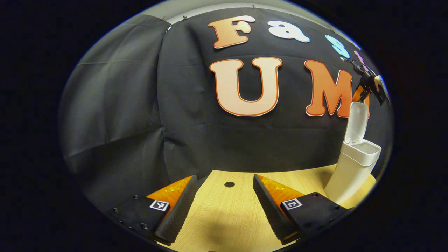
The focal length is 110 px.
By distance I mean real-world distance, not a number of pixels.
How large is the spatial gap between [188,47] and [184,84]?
25.8 centimetres

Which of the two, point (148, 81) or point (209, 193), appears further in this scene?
point (209, 193)

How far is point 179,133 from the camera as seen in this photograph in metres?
0.512

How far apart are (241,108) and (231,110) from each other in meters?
0.050

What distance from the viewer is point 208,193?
1.655 ft

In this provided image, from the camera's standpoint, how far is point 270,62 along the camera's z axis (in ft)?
1.243

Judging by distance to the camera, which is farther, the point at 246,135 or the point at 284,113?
the point at 246,135

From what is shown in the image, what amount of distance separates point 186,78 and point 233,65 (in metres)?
0.236

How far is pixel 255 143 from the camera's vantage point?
546mm

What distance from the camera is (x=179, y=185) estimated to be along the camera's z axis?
0.110m

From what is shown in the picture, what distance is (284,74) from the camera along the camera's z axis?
1.256 feet

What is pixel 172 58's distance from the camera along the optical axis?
16.82 inches

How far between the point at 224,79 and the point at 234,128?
0.889 ft

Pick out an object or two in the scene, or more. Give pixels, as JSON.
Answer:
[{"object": "white garbage bin", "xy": [352, 168]}, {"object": "light wooden desk", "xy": [224, 217]}]

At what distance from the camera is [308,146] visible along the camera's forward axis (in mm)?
468

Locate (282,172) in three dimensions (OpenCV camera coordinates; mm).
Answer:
(375, 313, 588)

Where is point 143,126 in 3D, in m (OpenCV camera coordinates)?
(-0.353, -0.007, 0.405)
